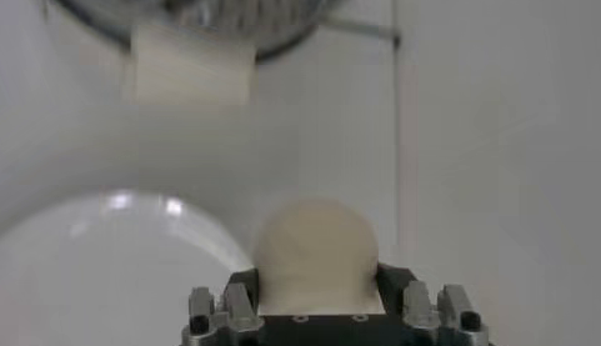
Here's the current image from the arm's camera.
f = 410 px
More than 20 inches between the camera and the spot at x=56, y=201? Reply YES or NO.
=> NO
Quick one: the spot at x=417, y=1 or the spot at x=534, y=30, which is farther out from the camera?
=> spot at x=417, y=1
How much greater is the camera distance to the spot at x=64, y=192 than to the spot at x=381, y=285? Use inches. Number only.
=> 7.8
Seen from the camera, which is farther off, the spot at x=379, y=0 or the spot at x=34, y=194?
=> spot at x=379, y=0
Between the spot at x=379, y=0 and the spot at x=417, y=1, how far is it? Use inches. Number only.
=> 2.2
